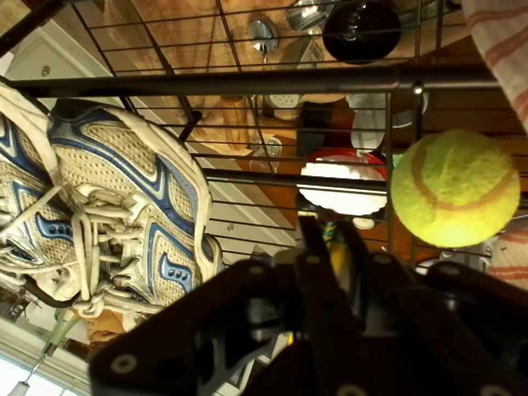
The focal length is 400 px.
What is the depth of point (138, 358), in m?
0.09
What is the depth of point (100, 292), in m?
0.32
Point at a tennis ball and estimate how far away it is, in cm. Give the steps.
Pixel: (454, 190)
Edges: (441, 132), (469, 246)
Apparent span = √((469 − 441)² + (246 − 132)²) = 117 px
Actual span ≈ 6.0 cm
Depth = focal length × actual span ÷ apparent span = 400 × 6.0 ÷ 117 = 20.5 cm
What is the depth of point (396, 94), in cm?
21.5
